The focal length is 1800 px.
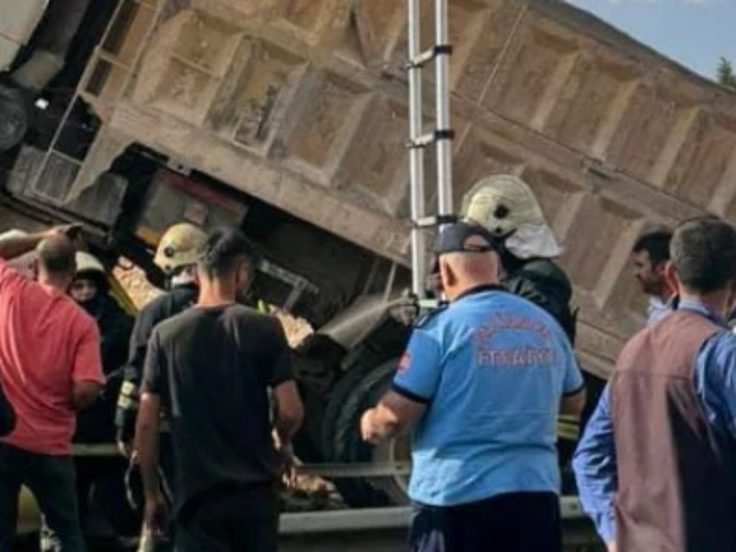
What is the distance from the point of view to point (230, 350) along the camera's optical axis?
5523 millimetres

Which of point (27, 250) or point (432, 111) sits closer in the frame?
point (27, 250)

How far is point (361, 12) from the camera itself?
28.8ft

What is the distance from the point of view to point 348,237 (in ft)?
29.2

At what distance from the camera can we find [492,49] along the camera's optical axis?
8.89 meters

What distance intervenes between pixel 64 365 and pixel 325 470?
2.24 m

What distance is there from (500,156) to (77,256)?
91.5 inches

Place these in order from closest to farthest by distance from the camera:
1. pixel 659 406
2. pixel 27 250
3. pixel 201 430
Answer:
pixel 659 406, pixel 201 430, pixel 27 250

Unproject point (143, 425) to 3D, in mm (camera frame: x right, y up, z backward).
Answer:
(-725, -486, -5824)

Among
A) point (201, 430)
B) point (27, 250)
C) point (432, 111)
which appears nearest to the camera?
point (201, 430)

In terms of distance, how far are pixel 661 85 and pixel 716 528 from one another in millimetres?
4896

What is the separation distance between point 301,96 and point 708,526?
15.7 feet

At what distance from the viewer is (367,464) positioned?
8.93 m

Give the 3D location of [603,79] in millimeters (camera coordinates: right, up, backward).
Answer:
(1130, 953, -9031)

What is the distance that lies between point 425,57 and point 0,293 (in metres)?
1.84

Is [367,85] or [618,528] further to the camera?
[367,85]

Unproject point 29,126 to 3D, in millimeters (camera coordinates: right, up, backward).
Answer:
(-1730, 769, -9132)

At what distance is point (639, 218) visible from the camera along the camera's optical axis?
8995 millimetres

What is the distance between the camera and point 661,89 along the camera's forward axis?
902cm

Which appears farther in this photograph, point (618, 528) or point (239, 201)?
point (239, 201)

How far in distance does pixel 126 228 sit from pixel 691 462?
5292 millimetres

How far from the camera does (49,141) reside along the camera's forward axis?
9.19 metres

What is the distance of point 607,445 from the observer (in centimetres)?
482
